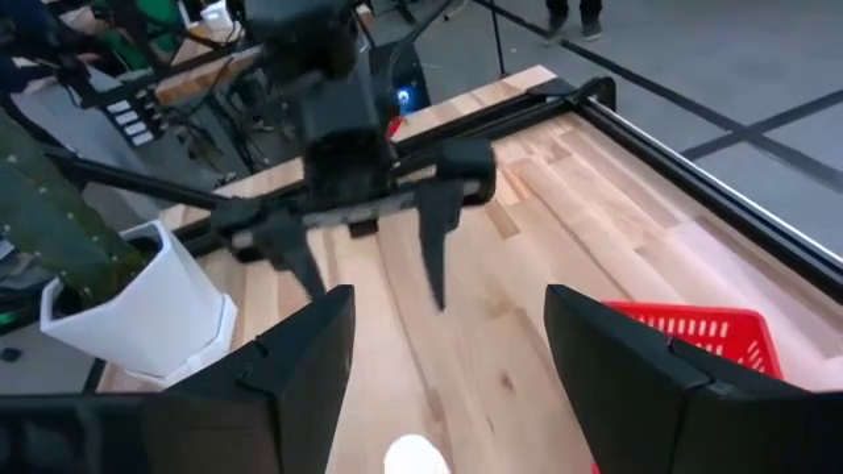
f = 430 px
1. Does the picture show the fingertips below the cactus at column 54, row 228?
Yes
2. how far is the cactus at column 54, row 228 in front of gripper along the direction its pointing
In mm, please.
247 mm
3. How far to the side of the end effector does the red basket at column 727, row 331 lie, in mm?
Right 220 mm
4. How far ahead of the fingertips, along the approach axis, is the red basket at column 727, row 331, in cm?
17.7 cm
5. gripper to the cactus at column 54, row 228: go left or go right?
Left
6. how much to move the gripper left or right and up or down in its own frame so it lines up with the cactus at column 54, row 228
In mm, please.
Left 325 mm, then down 68 mm
